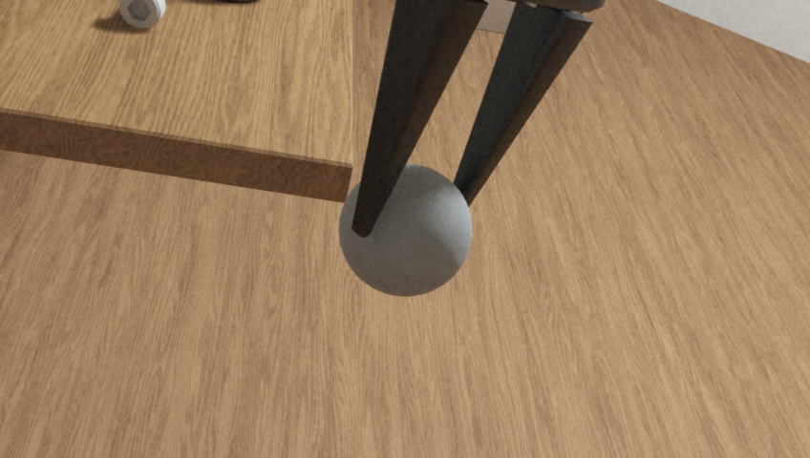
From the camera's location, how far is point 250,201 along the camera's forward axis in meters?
2.102

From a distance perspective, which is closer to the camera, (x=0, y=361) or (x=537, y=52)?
(x=537, y=52)

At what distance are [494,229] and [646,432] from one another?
22.34 inches

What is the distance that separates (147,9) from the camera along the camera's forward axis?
2.799ft

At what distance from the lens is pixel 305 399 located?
5.480 ft

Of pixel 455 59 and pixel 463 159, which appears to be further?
pixel 463 159

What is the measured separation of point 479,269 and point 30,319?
0.778m

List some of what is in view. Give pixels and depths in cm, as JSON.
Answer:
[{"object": "ball", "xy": [410, 235], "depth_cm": 46.3}]

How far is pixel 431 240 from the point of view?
0.466 metres

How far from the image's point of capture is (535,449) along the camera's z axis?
1.679 meters

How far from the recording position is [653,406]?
1825mm

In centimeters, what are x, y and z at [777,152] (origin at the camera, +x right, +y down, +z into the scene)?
(89.8, -18.6, 279.1)

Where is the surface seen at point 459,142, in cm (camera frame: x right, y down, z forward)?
(11.8, -18.6, 248.3)

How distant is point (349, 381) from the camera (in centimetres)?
172.5

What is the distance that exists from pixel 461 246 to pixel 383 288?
37mm

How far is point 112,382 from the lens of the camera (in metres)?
1.618

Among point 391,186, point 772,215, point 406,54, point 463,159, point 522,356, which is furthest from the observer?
point 772,215
